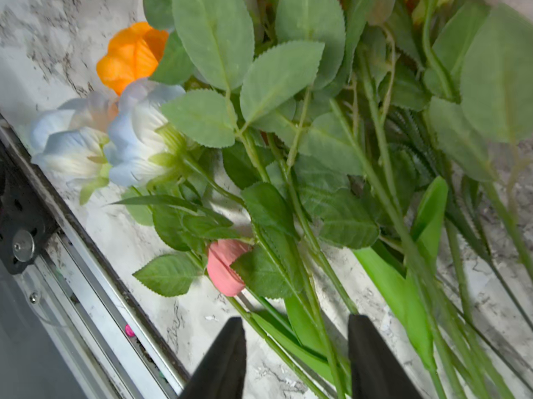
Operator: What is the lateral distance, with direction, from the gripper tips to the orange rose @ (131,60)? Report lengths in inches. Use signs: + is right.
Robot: -4.7
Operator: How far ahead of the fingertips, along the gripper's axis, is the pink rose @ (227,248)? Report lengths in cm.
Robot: 9.9
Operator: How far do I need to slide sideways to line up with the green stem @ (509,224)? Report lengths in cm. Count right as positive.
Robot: +13.8
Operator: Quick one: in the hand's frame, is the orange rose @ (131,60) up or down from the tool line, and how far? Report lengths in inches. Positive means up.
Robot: +2.5
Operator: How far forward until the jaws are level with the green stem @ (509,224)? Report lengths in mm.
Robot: 87
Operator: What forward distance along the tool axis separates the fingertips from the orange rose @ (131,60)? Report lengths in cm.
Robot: 16.2
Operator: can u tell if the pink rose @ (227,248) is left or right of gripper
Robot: left
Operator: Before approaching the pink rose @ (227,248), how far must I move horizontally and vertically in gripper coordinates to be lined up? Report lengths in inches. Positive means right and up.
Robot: [-1.9, -2.0]
